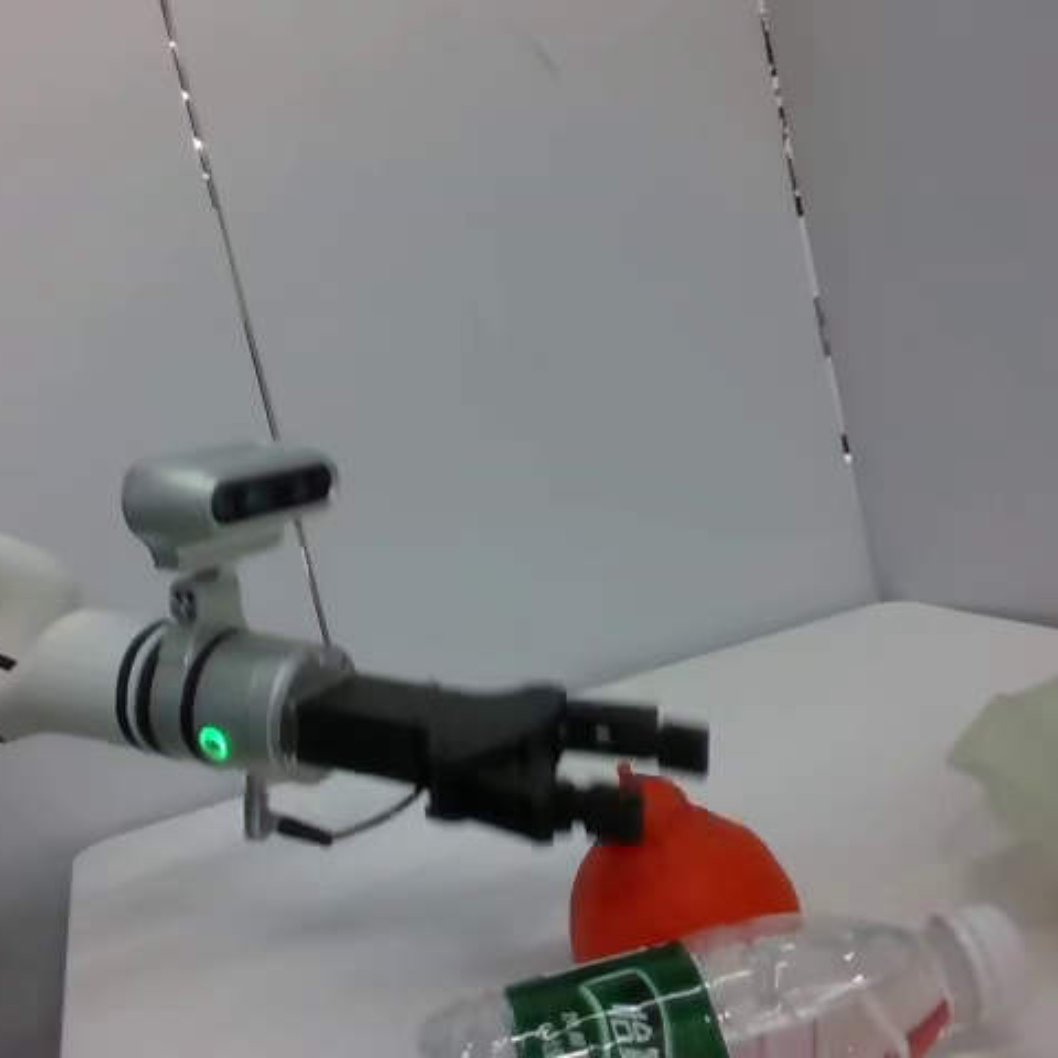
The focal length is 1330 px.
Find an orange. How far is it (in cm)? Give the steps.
Position in the image: (693, 882)
Endpoints: (579, 865), (766, 844)
Apparent size = sqrt((766 - 579)^2 + (865 - 844)^2) = 188 px
Real size ≈ 6.7 cm
Distance from the camera = focal length * real size / apparent size = 1330 * 6.7 / 188 = 47.4 cm
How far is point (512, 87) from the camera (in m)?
0.885
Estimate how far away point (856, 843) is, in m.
0.574
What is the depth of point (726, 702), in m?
0.814
